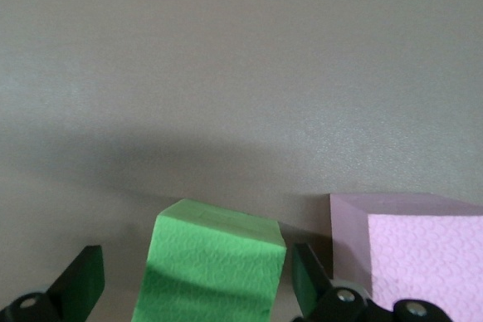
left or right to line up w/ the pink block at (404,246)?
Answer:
right
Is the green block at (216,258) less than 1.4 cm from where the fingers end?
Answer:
no
